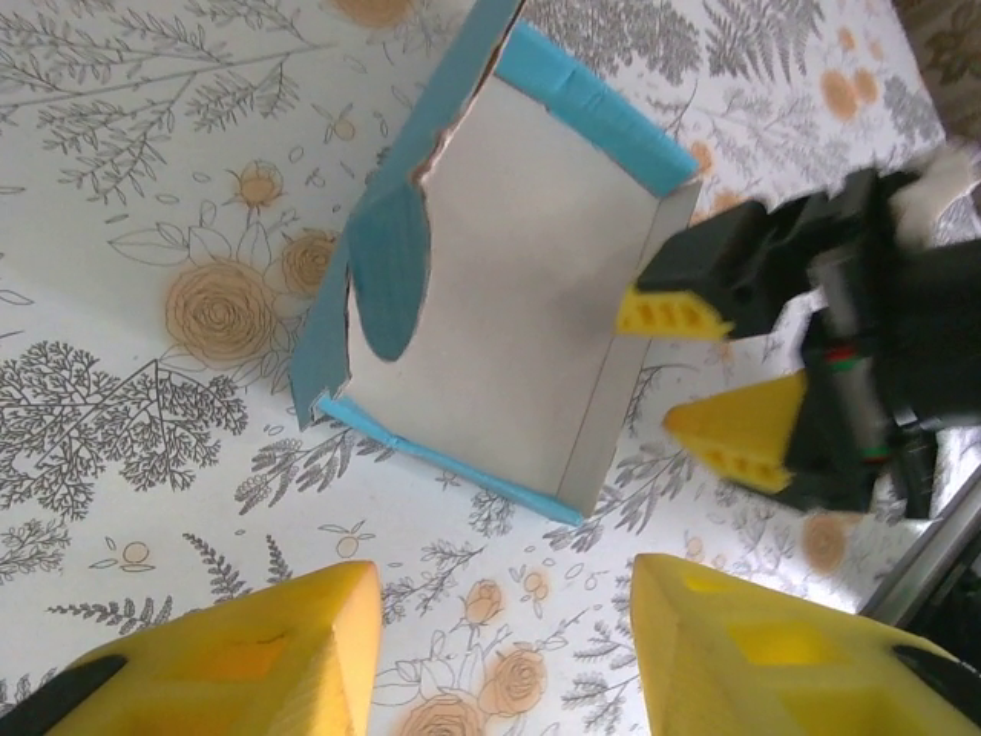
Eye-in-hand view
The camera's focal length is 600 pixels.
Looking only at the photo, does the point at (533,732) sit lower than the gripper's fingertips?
Yes.
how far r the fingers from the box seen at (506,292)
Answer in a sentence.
The box seen at (506,292) lies roughly 21 centimeters from the fingertips.
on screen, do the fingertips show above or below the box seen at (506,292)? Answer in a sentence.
The fingertips appear below the box seen at (506,292) in the picture.
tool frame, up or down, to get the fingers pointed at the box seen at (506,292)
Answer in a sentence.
In gripper coordinates, the vertical direction toward the box seen at (506,292) is down.
